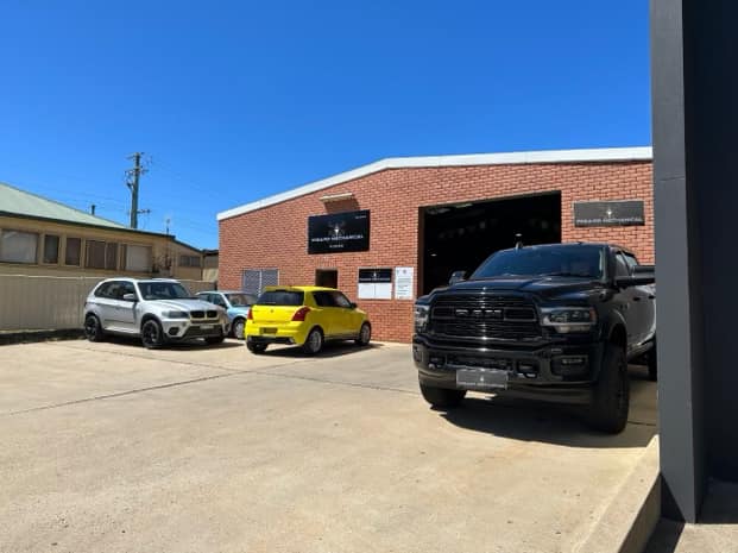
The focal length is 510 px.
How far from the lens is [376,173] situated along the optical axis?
15.6 metres

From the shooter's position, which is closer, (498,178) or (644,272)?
(644,272)

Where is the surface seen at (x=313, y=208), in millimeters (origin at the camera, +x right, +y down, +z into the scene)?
(-1907, -2312, 17297)

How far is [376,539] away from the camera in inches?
113

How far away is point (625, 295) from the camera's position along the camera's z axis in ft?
19.5

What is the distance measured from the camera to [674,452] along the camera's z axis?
131 inches

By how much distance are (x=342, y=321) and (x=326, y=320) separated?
2.52ft

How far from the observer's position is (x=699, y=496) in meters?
3.40

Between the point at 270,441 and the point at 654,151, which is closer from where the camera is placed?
the point at 654,151

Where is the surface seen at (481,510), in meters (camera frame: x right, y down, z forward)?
(0.72, 1.50, 3.25)

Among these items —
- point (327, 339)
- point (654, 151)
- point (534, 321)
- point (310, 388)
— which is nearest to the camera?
point (654, 151)

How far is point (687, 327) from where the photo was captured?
130 inches

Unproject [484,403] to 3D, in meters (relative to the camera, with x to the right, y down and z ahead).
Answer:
(1.47, 1.62, 6.47)

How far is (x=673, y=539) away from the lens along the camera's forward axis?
10.0 feet

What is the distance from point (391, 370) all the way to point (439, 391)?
3.69 metres

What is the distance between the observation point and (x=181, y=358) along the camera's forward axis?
11.0 m

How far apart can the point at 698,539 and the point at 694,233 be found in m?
2.02

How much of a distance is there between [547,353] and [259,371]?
6.01 metres

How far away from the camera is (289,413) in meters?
5.96

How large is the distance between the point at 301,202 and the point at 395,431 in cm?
1351

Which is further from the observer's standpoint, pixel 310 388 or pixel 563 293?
pixel 310 388

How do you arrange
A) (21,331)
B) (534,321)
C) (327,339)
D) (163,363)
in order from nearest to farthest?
(534,321) < (163,363) < (327,339) < (21,331)

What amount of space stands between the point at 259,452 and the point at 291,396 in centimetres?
249
